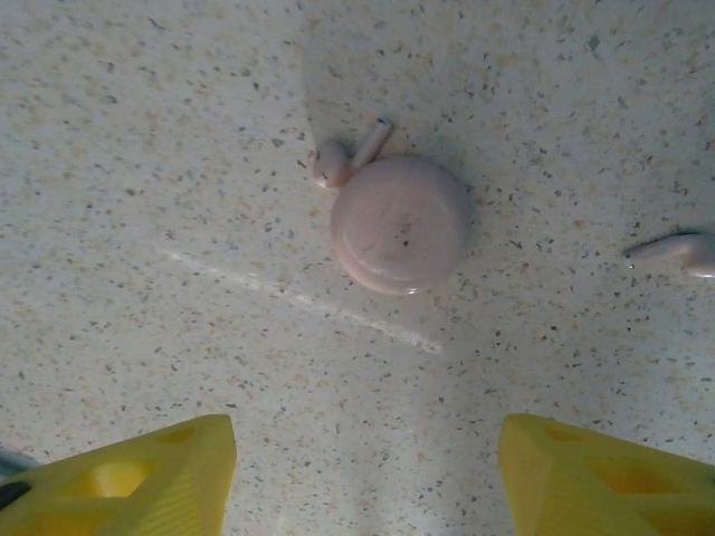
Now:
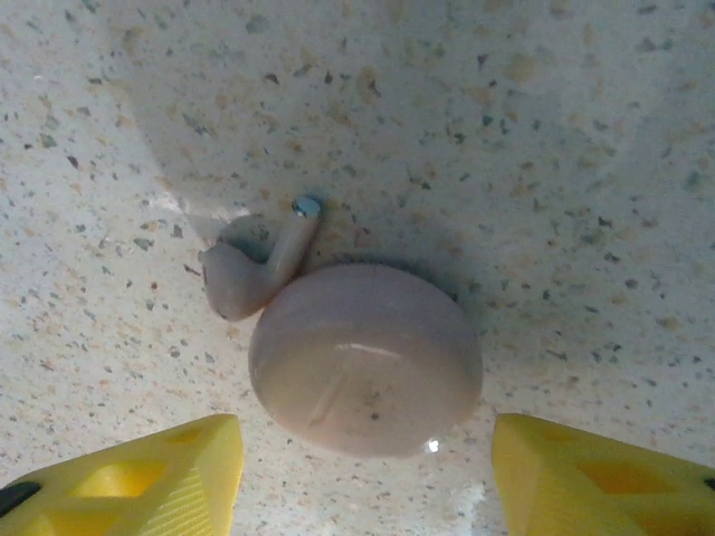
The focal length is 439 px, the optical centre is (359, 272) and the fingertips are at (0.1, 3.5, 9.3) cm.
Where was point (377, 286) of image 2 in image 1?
[418, 163]
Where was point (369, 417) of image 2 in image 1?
[402, 243]
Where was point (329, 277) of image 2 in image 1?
[390, 159]
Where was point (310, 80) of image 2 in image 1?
[400, 55]
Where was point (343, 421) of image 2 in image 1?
[385, 247]
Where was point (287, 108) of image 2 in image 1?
[385, 68]
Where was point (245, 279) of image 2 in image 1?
[338, 163]
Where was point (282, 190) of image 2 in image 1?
[370, 115]
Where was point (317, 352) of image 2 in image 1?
[379, 190]
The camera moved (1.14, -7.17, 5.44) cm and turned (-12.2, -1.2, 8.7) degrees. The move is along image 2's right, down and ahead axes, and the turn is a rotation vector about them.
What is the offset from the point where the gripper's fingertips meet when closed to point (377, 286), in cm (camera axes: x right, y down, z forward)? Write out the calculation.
In image 1: (418, 163)
Lens distortion: small
With the camera's turn undone = (418, 163) rotated by (12.2, 1.2, -8.7) degrees = (407, 47)
Disparity in y = 47 - 286 = -239 px
Pixels from centre = 47 - 272 = -225 px
Depth = (focal length * move down - pixels from centre * move ahead) / disparity = (439 * (-7.17) - (-225) * 5.44) / (-239) = (-3147.63 - (-1224)) / (-239) = -1923.63 / (-239) = 8.0 cm
Right of the camera = (x - centre x) * depth / focal length = (377 - 359) * 8.0 / 439 = 0.3 cm
Down from the camera = (y - centre y) * depth / focal length = (286 - 272) * 8.0 / 439 = 0.3 cm
Offset = (right, down, depth) - fingertips = (0.3, 0.3, 8.0) - (0.1, 3.5, 9.3) = (0.2, -3.2, -1.3) cm
Is that point where the fingertips would close? no
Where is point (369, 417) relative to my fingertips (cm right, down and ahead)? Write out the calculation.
In image 1: (402, 243)
Lens distortion: small
With the camera's turn undone = (402, 243) rotated by (12.2, 1.2, -8.7) degrees = (401, 139)
Disparity in y = 139 - 417 = -278 px
Pixels from centre = 139 - 272 = -133 px
Depth = (focal length * move down - pixels from centre * move ahead) / disparity = (439 * (-7.17) - (-133) * 5.44) / (-278) = (-3147.63 - (-723.52)) / (-278) = -2424.11 / (-278) = 8.7 cm
Right of the camera = (x - centre x) * depth / focal length = (369 - 359) * 8.7 / 439 = 0.2 cm
Down from the camera = (y - centre y) * depth / focal length = (417 - 272) * 8.7 / 439 = 2.9 cm
Offset = (right, down, depth) - fingertips = (0.2, 2.9, 8.7) - (0.1, 3.5, 9.3) = (0.1, -0.6, -0.6) cm
Is that point where the fingertips would close? yes
